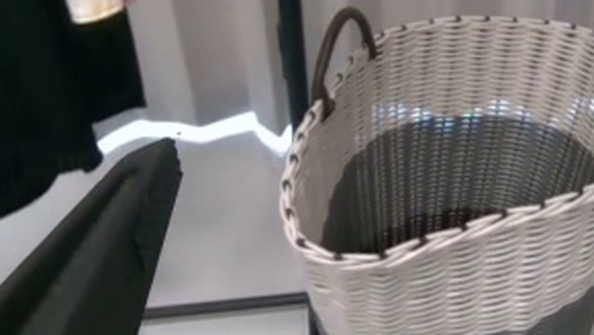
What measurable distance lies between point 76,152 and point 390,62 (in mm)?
395

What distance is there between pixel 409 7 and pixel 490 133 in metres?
0.542

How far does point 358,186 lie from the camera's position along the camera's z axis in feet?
2.750

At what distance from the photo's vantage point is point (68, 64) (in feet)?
2.550

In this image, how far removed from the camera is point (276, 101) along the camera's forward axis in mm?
1482

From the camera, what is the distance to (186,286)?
3.713 ft

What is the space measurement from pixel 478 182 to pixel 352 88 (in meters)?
0.319

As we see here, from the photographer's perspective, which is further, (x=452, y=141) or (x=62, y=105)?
(x=452, y=141)

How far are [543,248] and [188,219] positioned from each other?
2.617 feet

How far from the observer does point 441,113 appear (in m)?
0.910

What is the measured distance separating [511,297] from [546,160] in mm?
342

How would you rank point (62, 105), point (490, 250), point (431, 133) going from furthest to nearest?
point (431, 133)
point (62, 105)
point (490, 250)

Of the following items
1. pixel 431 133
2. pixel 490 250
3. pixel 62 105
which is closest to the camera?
pixel 490 250

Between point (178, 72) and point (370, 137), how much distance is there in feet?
2.315

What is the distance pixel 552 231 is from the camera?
598mm

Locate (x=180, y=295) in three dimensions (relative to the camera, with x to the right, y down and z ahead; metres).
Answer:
(-0.186, 0.210, 1.115)

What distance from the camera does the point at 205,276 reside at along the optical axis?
1.146 metres

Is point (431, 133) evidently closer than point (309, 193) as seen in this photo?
No

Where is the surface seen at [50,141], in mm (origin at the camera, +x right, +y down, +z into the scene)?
(-278, -29, 793)

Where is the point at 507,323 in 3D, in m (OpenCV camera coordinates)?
(0.212, 0.157, 0.639)

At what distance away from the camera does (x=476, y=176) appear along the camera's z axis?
97.4cm

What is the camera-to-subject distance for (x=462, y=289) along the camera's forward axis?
2.026 feet

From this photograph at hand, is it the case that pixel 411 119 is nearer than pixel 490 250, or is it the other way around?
pixel 490 250
